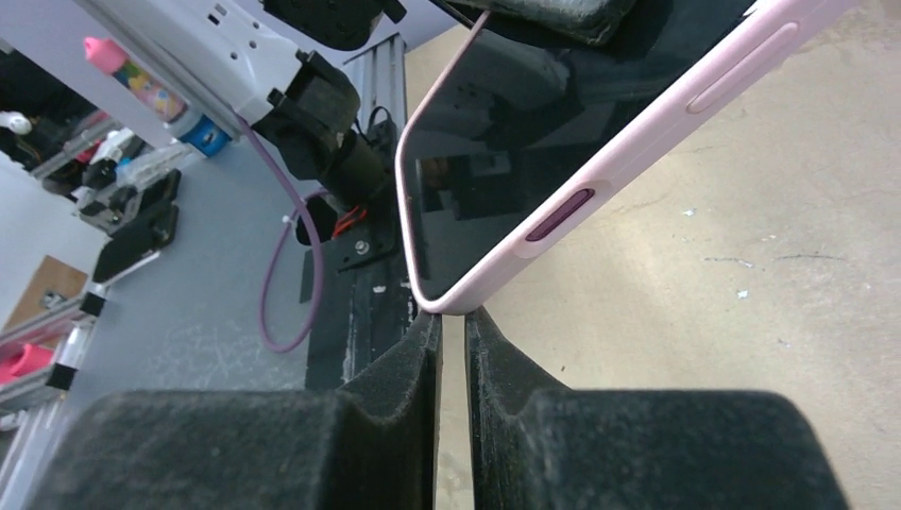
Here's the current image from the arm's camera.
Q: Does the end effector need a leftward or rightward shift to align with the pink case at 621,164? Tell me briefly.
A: Aligning the TCP with the pink case at 621,164 requires a shift to the right.
